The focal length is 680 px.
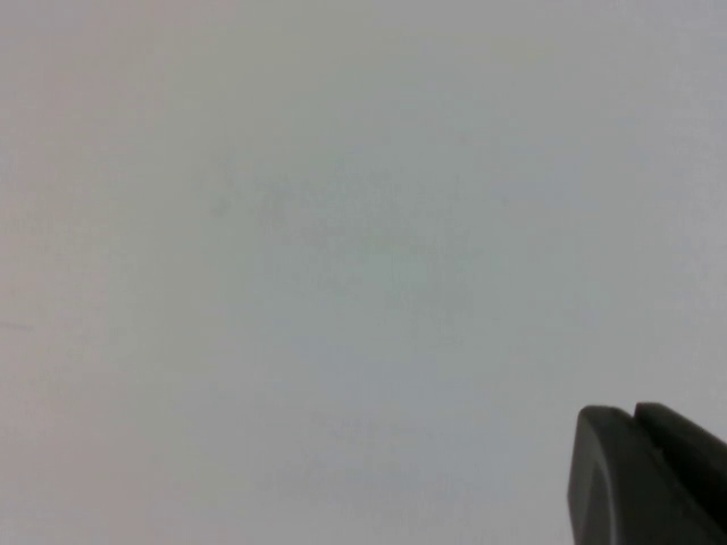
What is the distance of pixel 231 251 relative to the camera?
338 mm

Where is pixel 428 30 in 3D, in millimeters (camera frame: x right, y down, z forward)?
(32, -116, 317)

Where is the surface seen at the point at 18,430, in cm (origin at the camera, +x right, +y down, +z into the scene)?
(-17.8, 7.8, 36.3)

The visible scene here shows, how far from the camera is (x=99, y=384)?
0.36 m

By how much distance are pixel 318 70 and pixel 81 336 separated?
17.9 cm

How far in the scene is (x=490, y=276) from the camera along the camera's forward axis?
0.33 metres

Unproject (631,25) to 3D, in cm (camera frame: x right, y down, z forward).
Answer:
(12.2, -11.5, 31.0)

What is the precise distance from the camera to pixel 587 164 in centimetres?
31.8

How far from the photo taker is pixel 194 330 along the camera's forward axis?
0.35 m

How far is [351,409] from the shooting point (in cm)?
34.5

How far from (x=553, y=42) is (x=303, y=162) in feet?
0.41

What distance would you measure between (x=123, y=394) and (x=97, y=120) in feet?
0.45

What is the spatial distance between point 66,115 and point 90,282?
82 millimetres

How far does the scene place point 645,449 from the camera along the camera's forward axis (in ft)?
0.30

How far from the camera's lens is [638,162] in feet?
1.04

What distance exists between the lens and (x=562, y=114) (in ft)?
1.03

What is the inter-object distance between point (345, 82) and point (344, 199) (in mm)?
54

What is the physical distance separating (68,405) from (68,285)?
63 millimetres
